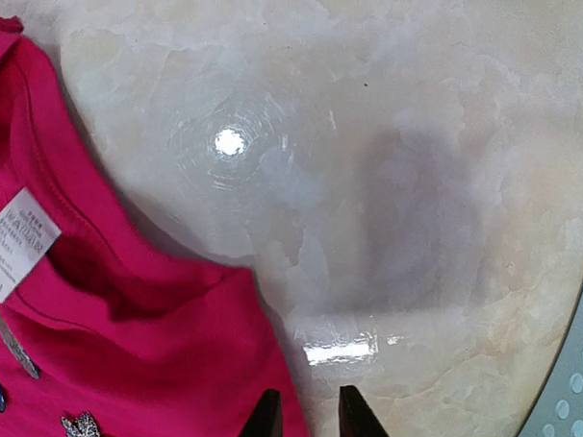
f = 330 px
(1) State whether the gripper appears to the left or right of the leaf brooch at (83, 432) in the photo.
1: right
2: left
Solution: 1
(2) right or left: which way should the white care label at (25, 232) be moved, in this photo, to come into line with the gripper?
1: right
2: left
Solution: 1
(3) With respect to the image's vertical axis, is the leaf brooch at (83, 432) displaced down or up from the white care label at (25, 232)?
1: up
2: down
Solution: 2
